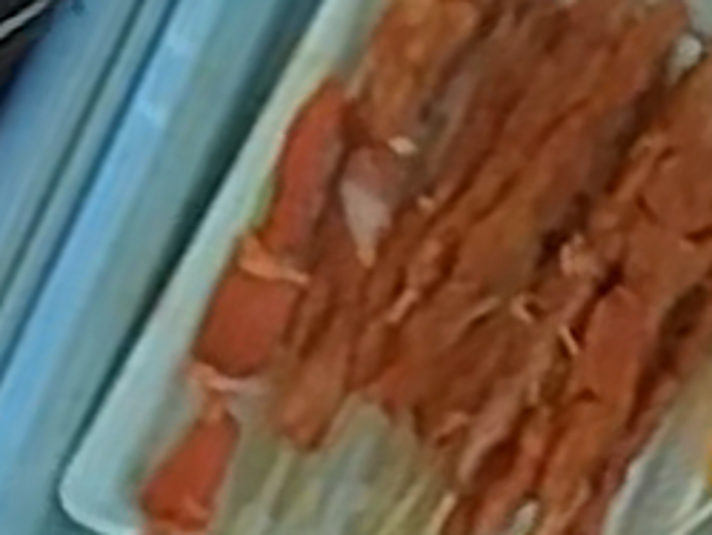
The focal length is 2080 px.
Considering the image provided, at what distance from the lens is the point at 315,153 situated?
0.78m

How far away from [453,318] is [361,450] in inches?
2.38

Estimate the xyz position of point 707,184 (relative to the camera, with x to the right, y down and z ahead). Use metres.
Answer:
(0.127, -0.030, 0.746)

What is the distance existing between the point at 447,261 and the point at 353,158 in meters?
0.06

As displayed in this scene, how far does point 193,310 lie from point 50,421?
68 mm

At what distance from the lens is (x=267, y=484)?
752mm

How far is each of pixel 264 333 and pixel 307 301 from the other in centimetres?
1.9

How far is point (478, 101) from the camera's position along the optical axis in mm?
774

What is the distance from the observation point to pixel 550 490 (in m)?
0.73

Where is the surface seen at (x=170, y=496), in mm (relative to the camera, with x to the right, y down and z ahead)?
(-66, 81, 745)

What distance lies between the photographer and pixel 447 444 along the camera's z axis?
0.74 meters

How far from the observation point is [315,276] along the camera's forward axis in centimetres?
76.3

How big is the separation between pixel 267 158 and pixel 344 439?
0.352ft

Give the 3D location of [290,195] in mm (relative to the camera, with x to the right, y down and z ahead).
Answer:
(-24, -26, 770)

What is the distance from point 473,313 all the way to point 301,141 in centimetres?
9.5

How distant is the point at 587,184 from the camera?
0.76 m

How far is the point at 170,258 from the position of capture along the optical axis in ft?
2.48

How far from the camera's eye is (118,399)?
74.1 centimetres
